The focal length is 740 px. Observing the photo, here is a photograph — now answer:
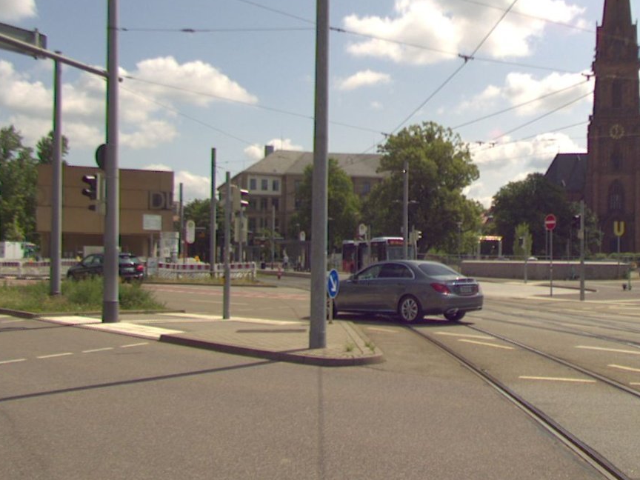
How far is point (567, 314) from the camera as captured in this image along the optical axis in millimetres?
20395

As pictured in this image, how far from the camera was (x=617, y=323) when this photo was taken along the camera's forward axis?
1750 centimetres

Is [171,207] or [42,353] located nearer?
[42,353]

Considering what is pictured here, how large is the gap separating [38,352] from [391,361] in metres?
5.98

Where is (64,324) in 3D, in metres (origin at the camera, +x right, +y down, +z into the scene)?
(-5.45, 1.80, 17.04)

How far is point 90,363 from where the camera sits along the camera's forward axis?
11412mm

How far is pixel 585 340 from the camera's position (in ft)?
43.3

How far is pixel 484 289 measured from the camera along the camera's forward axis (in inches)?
603

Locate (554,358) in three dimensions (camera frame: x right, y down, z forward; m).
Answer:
(3.47, 1.70, 10.55)

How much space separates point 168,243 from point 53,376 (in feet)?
127

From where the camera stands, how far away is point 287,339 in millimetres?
12572

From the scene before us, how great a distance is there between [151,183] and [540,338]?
47.2 metres

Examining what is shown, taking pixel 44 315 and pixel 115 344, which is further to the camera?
pixel 44 315

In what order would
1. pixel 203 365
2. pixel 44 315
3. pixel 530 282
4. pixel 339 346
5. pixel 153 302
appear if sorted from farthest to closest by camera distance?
pixel 530 282, pixel 153 302, pixel 44 315, pixel 339 346, pixel 203 365

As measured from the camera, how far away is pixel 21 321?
1830 centimetres

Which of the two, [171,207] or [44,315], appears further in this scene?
[171,207]

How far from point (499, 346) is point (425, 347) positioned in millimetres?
1259

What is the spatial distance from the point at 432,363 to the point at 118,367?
171 inches

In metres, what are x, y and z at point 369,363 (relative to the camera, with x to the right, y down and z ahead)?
(0.68, 1.61, 9.92)

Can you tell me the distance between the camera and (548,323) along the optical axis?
17403mm

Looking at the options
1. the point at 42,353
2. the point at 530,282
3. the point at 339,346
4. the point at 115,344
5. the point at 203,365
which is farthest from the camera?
the point at 530,282

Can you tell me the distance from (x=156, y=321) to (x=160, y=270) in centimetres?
2263

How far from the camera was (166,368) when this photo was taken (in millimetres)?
10398
